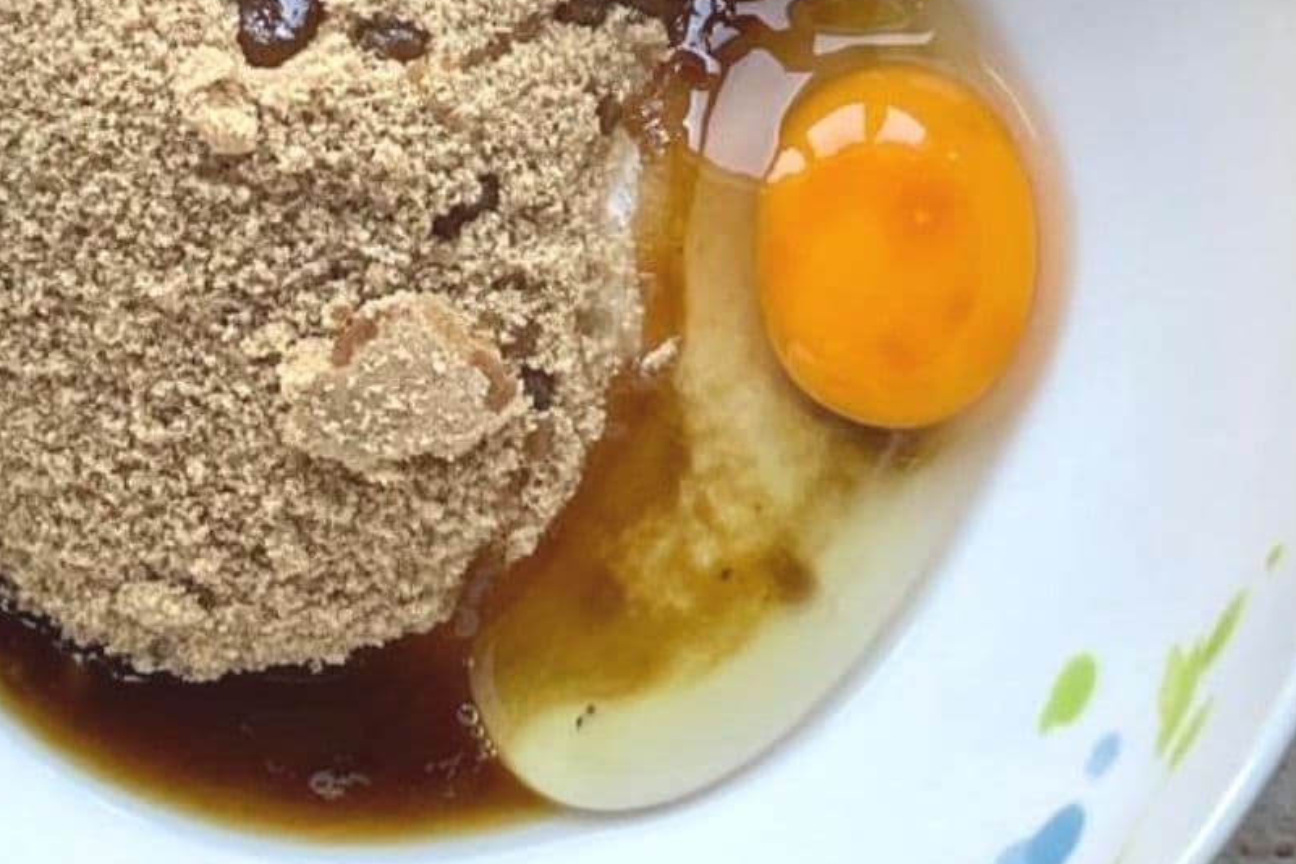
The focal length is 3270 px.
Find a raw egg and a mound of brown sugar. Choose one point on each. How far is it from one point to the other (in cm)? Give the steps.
Raw egg: pixel (893, 245), depth ≈ 36.6 cm
Mound of brown sugar: pixel (203, 206), depth ≈ 34.7 cm
Offset across the image ≈ 7.6 cm
Depth offset = 36.6 - 34.7 = 1.9 cm
Total distance = sqrt(offset across the image^2 + depth offset^2) = sqrt(7.6^2 + 1.9^2) = 7.8 cm
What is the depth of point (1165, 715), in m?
0.34
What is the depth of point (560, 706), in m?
0.38
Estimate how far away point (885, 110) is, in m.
0.37
